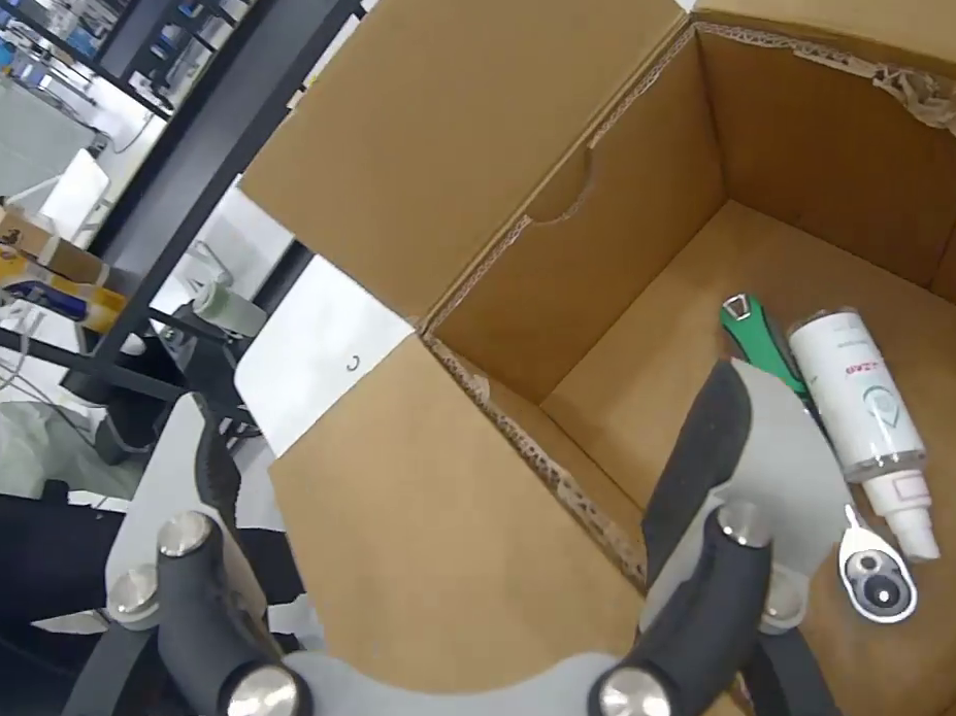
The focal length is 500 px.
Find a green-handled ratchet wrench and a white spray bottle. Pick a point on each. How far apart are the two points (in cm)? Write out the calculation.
Green-handled ratchet wrench: pixel (761, 333), depth ≈ 32.2 cm
White spray bottle: pixel (860, 403), depth ≈ 26.6 cm
Difference in the image plane ≈ 4.6 cm
Depth difference = 32.2 − 26.6 = 5.6 cm
Total distance = √(difference in the image plane² + depth difference²) = √(4.6² + 5.6²) = 7.2 cm
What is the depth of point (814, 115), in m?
0.260
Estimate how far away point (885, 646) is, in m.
0.251
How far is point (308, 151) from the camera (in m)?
0.251
